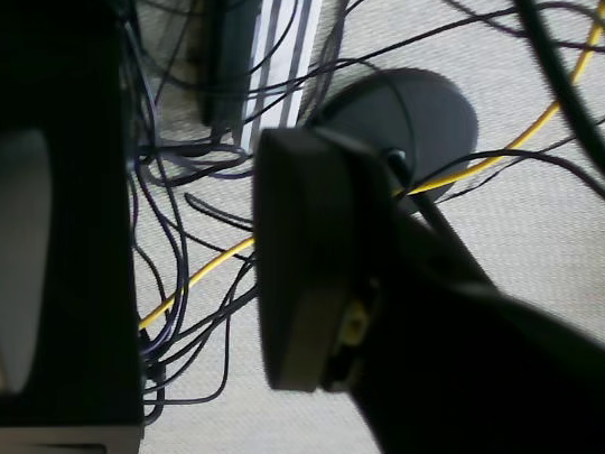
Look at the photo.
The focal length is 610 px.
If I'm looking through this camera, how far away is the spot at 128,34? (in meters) 0.534 m.
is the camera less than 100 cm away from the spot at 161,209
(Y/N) Y
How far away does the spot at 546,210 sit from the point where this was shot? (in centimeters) 98.5 cm.
